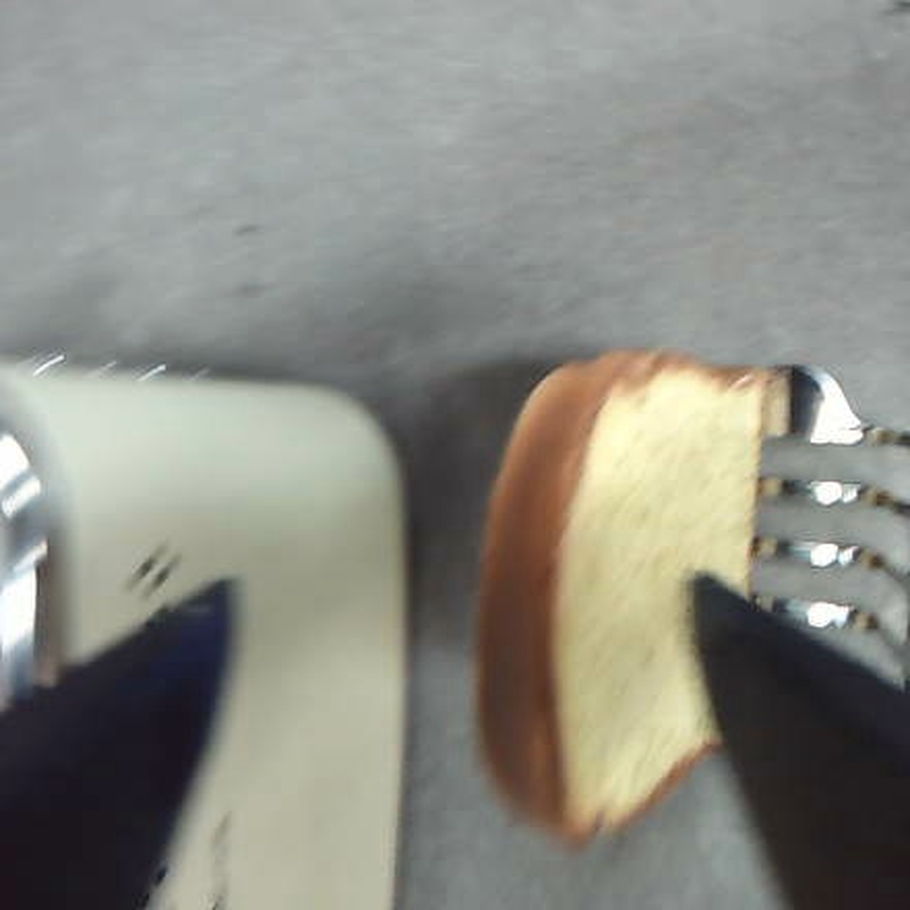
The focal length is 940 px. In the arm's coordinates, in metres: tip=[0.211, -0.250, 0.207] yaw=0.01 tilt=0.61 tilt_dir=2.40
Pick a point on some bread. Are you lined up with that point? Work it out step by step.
Bread: at (631, 602)
Where the gripper would land if lowered vertically: (461, 604)
Offset right in the picture ~ -0.005 m (as if seen from straight overhead; perspective puts the point's pixel right of the landing spot)
Offset up in the picture ~ -0.014 m
Picture right, in the arm's axes = (cos(yaw), sin(yaw)) = (cos(0.01), sin(0.01)) = (1.000, 0.010)
Picture up, in the arm's axes = (-sin(yaw), cos(yaw)) = (-0.010, 1.000)
Move = offset right * picture right + offset up * picture up = -0.005 * (1.000, 0.010) + (-0.014) * (-0.010, 1.000) = (-0.005, -0.014) m
Goal = tip + move = (0.211, -0.250) + (-0.005, -0.014) = (0.206, -0.264) m
Length of the move = sqrt((-0.005)**2 + (-0.014)**2) = 0.015 m
Lined up (within 0.02 m)? 0.015 < 0.02, so yes
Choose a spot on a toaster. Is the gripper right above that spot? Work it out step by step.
Toaster: at (243, 540)
Where the gripper would land if lowered vertically: (461, 604)
Offset right in the picture ~ -0.103 m
Offset up in the picture ~ -0.001 m
Picture right, in the arm's axes = (cos(yaw), sin(yaw)) = (cos(0.01), sin(0.01)) = (1.000, 0.010)
Picture up, in the arm's axes = (-sin(yaw), cos(yaw)) = (-0.010, 1.000)
Move = offset right * picture right + offset up * picture up = -0.103 * (1.000, 0.010) + (-0.001) * (-0.010, 1.000) = (-0.103, -0.002) m
Goal = tip + move = (0.211, -0.250) + (-0.103, -0.002) = (0.108, -0.252) m
Length of the move = sqrt((-0.103)**2 + (-0.002)**2) = 0.103 m
Lined up (within 0.02 m)? 0.103 >= 0.02, so no
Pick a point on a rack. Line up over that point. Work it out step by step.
Rack: at (848, 518)
Where the gripper would land if lowered vertically: (461, 604)
Offset right in the picture ~ 0.033 m
Offset up in the picture ~ 0.000 m
Picture right, in the arm's axes = (cos(yaw), sin(yaw)) = (cos(0.01), sin(0.01)) = (1.000, 0.010)
Picture up, in the arm's axes = (-sin(yaw), cos(yaw)) = (-0.010, 1.000)
Move = offset right * picture right + offset up * picture up = 0.033 * (1.000, 0.010) + 0.000 * (-0.010, 1.000) = (0.033, 0.000) m
Goal = tip + move = (0.211, -0.250) + (0.033, 0.000) = (0.244, -0.250) m
Length of the move = sqrt(0.033**2 + 0.000**2) = 0.033 m
Lined up to begin with (within 0.02 m)? 0.033 >= 0.02, so no
